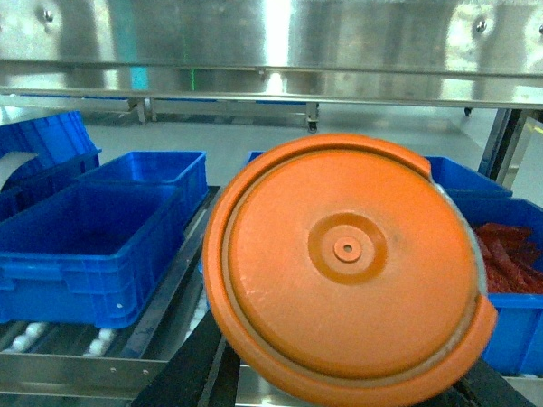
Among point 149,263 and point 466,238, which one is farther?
point 149,263

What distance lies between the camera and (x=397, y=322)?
63 millimetres

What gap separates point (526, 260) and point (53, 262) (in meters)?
1.09

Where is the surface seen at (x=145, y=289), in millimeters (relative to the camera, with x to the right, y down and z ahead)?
(-272, 187, 785)

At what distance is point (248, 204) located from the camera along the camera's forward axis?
0.220 feet

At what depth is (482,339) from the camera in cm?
6.3

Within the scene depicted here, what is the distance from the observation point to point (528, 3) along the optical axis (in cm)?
30.8

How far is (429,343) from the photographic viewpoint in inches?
2.45

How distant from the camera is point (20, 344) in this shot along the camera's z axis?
690mm

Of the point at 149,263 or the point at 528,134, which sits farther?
the point at 528,134

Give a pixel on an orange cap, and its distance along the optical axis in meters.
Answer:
(346, 269), 0.065 meters

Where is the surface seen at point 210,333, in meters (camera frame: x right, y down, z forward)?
(-0.011, 0.025, 0.069)

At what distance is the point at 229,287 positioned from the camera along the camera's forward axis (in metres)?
0.07

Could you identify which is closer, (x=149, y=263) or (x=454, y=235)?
(x=454, y=235)

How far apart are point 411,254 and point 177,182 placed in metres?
1.07

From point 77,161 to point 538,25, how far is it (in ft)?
4.47

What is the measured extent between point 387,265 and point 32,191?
1263 mm

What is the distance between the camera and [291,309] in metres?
0.06
